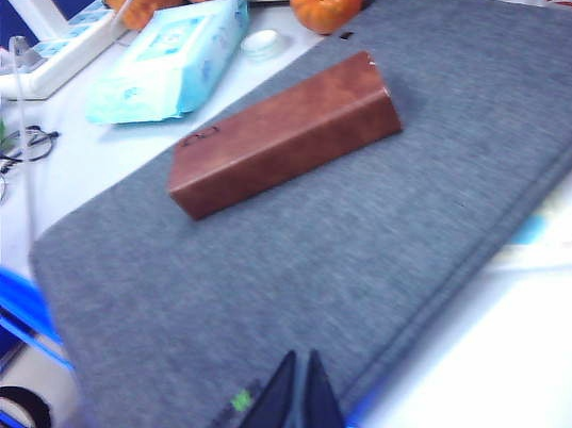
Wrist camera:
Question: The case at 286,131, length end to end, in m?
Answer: It's about 0.160 m long.

